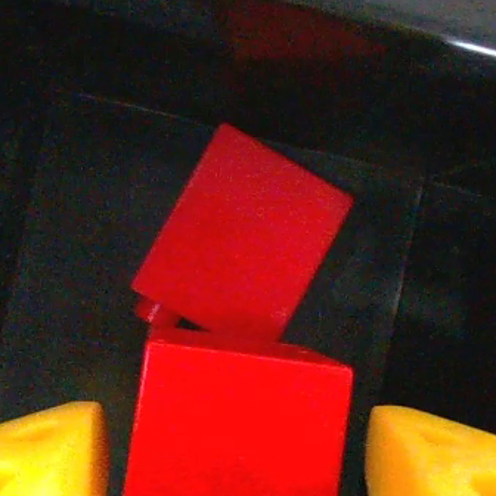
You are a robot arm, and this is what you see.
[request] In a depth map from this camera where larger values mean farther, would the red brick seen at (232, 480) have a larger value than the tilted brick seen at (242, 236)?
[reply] no
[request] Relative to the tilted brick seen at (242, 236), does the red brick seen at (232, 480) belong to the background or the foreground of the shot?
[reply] the foreground
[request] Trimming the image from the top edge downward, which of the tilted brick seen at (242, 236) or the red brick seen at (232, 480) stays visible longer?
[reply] the red brick
